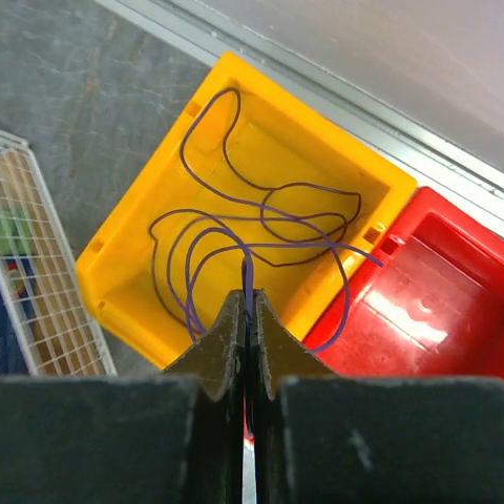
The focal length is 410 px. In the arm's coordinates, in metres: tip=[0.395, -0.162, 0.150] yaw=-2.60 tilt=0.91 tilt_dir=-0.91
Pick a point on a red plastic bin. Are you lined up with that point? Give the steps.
Red plastic bin: at (457, 303)
Where the gripper would land if lowered straight down: (276, 283)
Offset right in the image: about 0.120 m
Offset up in the image: about -0.014 m
Image right, in the arm's axes = (cos(yaw), sin(yaw)) = (cos(-2.60), sin(-2.60)) = (-0.857, -0.516)
Image up, in the arm's axes = (-sin(yaw), cos(yaw)) = (0.516, -0.857)
Move = offset right * image right + offset up * image up = 0.120 * (-0.857, -0.516) + (-0.014) * (0.516, -0.857) = (-0.110, -0.050) m
Goal = tip + move = (0.395, -0.162) + (-0.110, -0.050) = (0.285, -0.212) m
Distance to move = sqrt((-0.110)^2 + (-0.050)^2) = 0.121 m
Lined up (within 0.02 m)? 0.121 >= 0.02, so no
